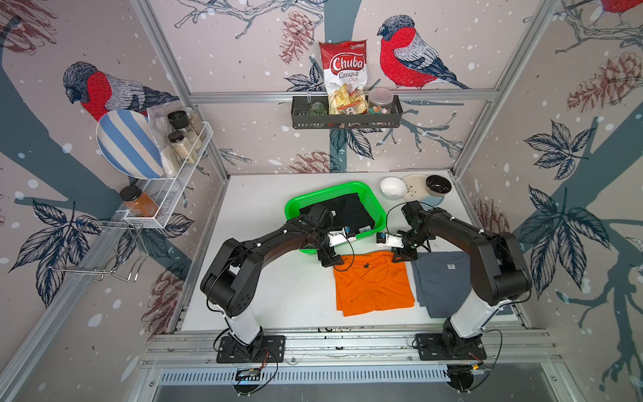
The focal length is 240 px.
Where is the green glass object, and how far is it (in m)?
(317, 107), 0.916 m
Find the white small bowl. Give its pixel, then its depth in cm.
(393, 187), 113.0 cm
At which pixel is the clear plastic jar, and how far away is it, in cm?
(380, 98), 83.9 cm
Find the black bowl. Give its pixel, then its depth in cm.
(437, 185), 113.0 cm
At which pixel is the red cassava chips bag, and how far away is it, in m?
(347, 94), 0.840 m
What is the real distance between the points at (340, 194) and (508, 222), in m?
0.66
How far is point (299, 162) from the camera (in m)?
1.24
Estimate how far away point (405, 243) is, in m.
0.81
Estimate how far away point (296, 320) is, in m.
0.81
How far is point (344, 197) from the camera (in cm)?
107.7
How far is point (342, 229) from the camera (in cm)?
79.4
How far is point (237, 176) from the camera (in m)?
1.25
